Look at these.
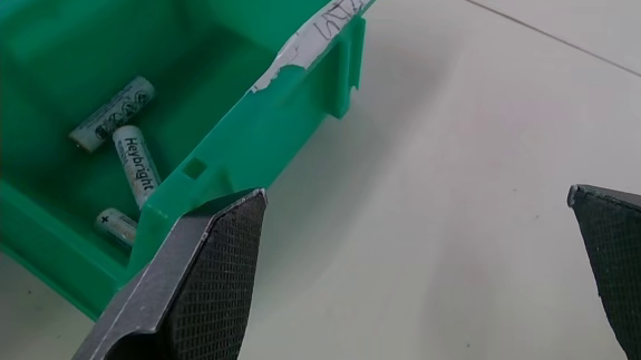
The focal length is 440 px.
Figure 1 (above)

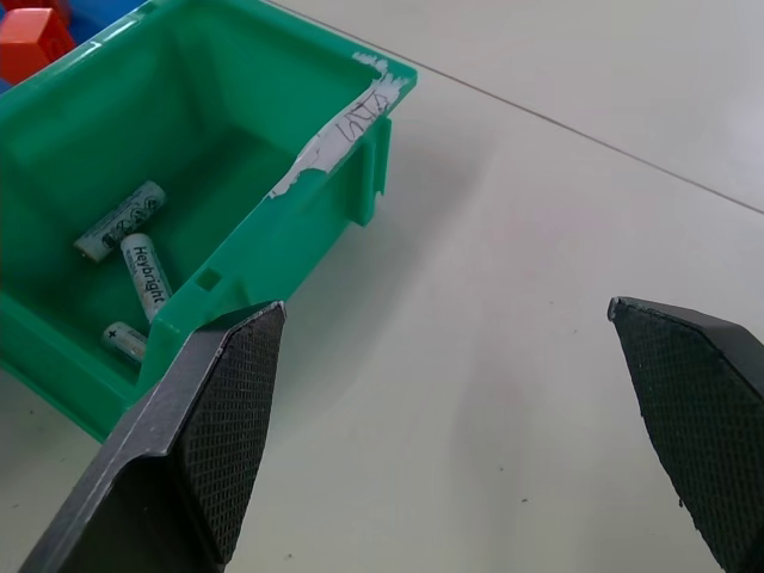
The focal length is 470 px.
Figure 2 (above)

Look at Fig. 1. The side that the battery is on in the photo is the left.
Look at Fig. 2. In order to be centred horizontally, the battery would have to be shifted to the right.
